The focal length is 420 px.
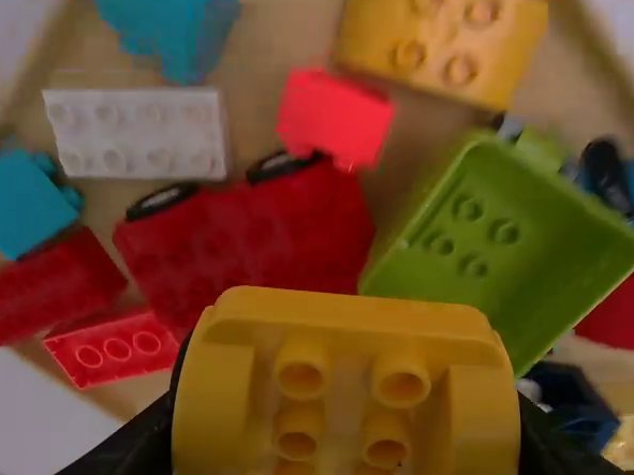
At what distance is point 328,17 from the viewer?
0.455ft

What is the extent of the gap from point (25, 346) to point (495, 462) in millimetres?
226

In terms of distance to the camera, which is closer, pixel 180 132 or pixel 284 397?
pixel 284 397

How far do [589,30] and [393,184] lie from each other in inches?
3.12

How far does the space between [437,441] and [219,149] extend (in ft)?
0.398

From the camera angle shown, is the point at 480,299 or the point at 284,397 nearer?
the point at 284,397

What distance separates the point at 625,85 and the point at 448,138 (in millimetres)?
60

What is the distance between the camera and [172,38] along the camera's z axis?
0.129m

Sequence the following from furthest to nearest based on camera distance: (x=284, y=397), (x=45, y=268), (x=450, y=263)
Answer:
(x=45, y=268) → (x=450, y=263) → (x=284, y=397)

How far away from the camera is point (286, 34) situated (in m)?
0.143

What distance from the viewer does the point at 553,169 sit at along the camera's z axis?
12.7 centimetres

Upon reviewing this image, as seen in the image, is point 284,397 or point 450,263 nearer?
point 284,397

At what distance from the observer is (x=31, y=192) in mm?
158

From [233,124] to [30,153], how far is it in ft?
0.257

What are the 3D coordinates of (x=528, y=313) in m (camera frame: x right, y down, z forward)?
(0.072, 0.026, 0.138)

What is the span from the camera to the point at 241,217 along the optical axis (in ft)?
0.468

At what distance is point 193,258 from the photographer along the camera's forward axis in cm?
15.2

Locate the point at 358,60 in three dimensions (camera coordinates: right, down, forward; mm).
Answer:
(13, -55, 130)

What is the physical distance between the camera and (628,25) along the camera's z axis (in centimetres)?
12.9

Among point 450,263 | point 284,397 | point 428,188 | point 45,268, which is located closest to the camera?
point 284,397

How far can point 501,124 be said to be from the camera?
0.435 ft

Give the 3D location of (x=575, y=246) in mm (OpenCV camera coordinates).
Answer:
(80, 3, 125)

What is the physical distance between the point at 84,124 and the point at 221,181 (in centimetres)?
5.0
